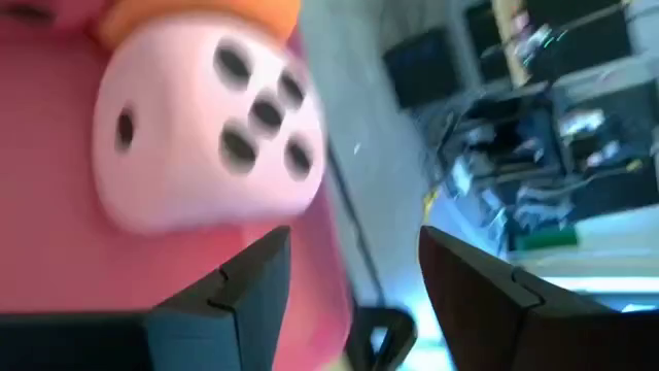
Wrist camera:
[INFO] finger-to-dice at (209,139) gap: 7.2 cm
